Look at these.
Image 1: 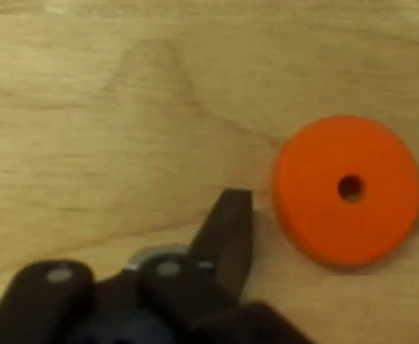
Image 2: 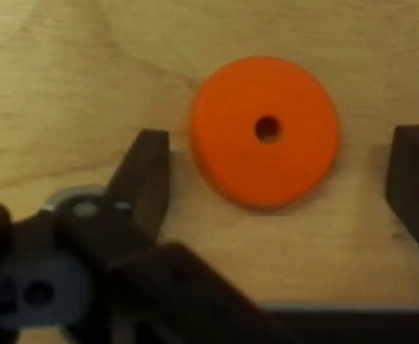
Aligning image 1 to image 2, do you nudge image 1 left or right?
Left
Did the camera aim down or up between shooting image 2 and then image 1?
Up
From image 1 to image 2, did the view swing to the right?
Yes
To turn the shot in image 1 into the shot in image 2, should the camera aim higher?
No
